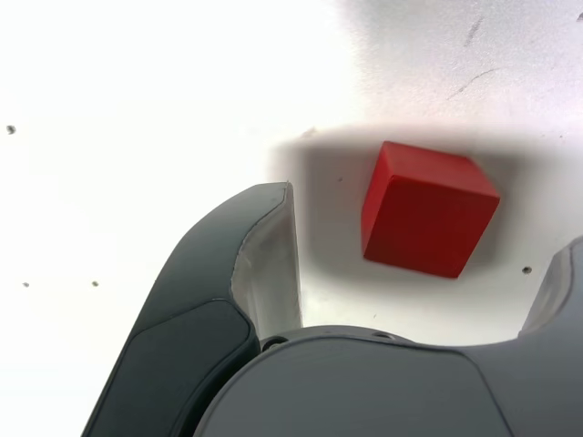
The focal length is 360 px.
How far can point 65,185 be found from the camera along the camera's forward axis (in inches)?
7.98

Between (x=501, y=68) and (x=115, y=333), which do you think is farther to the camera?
(x=115, y=333)

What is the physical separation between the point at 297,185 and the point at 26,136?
14.9 centimetres

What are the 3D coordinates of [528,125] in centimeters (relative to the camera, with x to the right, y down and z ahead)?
(10.0, -3.9, 14.7)

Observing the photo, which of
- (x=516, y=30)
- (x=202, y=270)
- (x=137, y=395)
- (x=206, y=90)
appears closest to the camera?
(x=137, y=395)

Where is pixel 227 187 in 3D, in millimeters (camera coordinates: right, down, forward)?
(-32, -17, 186)

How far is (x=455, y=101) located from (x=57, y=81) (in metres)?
0.185

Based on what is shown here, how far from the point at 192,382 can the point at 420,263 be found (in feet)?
0.357

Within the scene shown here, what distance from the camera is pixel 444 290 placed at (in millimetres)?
196

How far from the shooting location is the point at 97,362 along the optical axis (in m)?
0.288

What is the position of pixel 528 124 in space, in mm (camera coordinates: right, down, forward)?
(100, -40, 147)

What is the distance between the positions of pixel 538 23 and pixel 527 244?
0.325ft

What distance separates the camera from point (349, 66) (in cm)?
14.7

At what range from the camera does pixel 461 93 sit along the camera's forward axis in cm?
14.5

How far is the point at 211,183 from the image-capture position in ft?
0.611

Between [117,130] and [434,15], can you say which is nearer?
[434,15]

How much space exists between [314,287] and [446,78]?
0.128 m

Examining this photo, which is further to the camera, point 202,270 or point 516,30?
point 516,30

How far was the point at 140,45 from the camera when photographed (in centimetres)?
15.7

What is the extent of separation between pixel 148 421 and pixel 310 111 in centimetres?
13.4

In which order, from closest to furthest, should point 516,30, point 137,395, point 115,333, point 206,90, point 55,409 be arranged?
1. point 137,395
2. point 516,30
3. point 206,90
4. point 115,333
5. point 55,409

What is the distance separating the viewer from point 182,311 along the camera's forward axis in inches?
2.92

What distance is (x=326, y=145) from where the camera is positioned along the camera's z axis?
16.6cm
